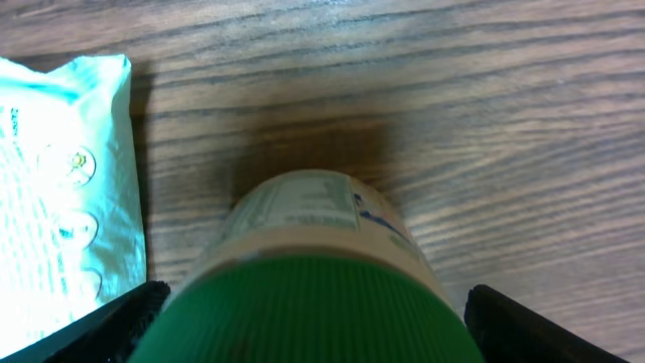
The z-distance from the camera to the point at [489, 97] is 106 mm.
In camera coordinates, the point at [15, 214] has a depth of 91 mm.
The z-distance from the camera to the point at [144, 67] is 104 mm.
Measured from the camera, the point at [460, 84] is 105 mm away.
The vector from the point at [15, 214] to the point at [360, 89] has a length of 107 mm.
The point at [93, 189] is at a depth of 91 mm.
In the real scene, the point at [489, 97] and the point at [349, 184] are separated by 54 mm, point to point.
